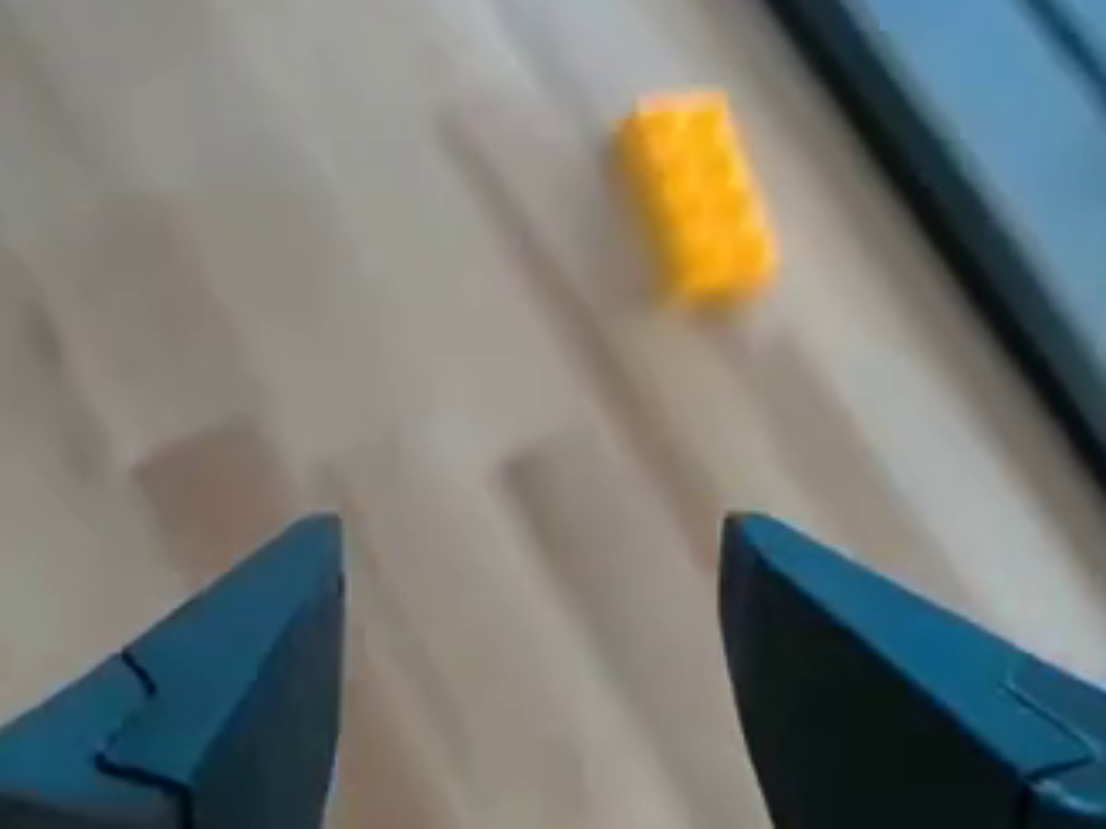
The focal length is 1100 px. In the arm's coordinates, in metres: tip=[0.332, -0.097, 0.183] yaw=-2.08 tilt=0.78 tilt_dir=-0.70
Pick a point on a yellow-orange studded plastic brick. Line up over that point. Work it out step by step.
Yellow-orange studded plastic brick: pixel (695, 184)
Going straight down, the gripper lands at: (337, 729)
Error right in the picture: about 0.103 m
Error up in the picture: about 0.165 m
Picture right, in the arm's axes = (cos(yaw), sin(yaw)) = (cos(-2.08), sin(-2.08)) = (-0.487, -0.873)
Picture up, in the arm's axes = (-sin(yaw), cos(yaw)) = (0.873, -0.487)
Move = error right * picture right + error up * picture up = 0.103 * (-0.487, -0.873) + 0.165 * (0.873, -0.487) = (0.094, -0.170) m
Target = tip + move = (0.332, -0.097) + (0.094, -0.170) = (0.426, -0.267) m
Distance to move = sqrt(0.094^2 + (-0.170)^2) = 0.194 m
Already lined up (within 0.02 m)? 0.194 >= 0.02, so no
